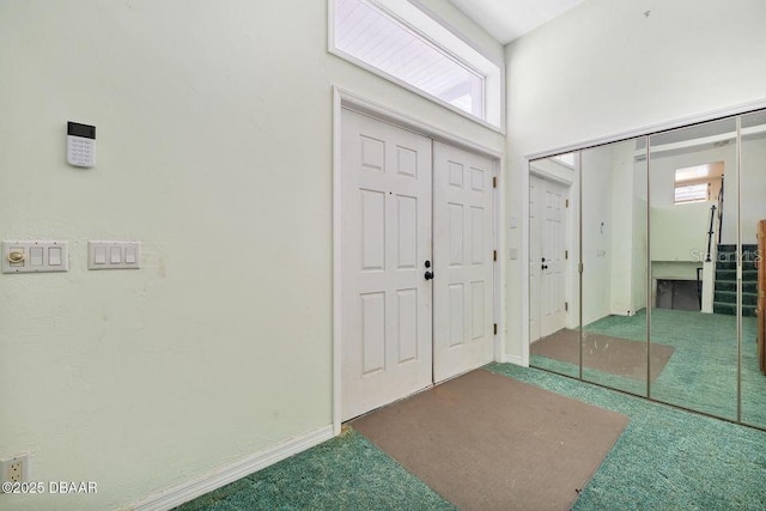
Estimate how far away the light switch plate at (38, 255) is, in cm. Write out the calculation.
Endpoints: (0, 257), (68, 255)
Real span ≈ 24.7 cm
Span in pixels = √((68 - 0)² + (257 - 255)²) = 68 px
Focal length ≈ 310 px
Depth = focal length · real span / span in pixels = 310 · 24.7 / 68 = 112.6 cm
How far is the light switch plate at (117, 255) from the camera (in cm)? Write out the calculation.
Endpoints: (87, 255), (140, 255)
Real span ≈ 21.6 cm
Span in pixels = 140 - 87 = 53 px
Depth = focal length · real span / span in pixels = 310 · 21.6 / 53 = 126.3 cm
